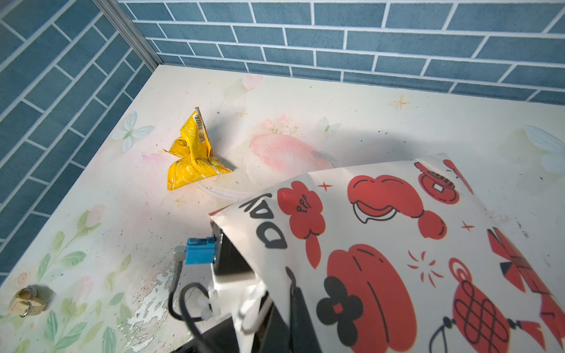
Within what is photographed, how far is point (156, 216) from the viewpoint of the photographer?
37.9 cm

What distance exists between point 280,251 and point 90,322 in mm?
435

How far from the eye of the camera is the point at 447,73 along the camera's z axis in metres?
0.369

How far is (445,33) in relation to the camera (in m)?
0.321

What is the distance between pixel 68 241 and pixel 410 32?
28.92 inches

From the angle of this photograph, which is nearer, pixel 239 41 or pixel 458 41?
pixel 458 41

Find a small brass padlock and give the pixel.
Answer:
[26,301]

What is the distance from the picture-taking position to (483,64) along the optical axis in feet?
1.117

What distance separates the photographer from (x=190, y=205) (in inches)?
14.76

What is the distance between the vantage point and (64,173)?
478 mm

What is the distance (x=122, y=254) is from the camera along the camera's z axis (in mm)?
364

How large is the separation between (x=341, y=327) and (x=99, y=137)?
2.312 feet

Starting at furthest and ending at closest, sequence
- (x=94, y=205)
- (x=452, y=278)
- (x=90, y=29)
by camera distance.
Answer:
(x=90, y=29)
(x=94, y=205)
(x=452, y=278)

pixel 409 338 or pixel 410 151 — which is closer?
pixel 409 338

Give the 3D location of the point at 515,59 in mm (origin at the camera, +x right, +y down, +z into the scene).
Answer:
(365, -191, 320)

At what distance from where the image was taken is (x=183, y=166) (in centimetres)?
35.8

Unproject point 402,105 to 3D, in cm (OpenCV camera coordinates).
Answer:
(22.3, -14.6, 38.7)

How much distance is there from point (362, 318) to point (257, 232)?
6.1 cm

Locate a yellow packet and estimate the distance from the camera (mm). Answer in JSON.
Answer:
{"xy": [193, 155], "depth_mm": 342}
